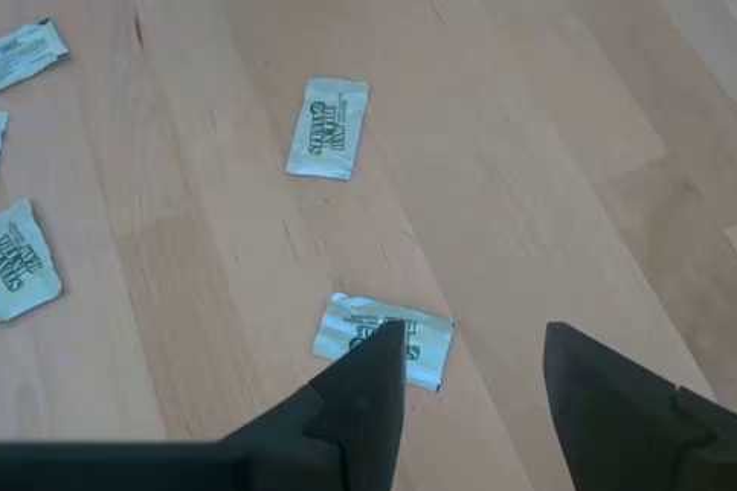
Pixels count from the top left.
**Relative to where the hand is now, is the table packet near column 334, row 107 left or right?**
Left

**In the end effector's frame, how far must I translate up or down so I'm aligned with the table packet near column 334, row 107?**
4.6 cm up

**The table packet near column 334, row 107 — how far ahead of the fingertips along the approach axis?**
19.1 cm

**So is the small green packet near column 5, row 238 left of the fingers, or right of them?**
Left

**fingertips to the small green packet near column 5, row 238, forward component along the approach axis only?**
14.2 cm

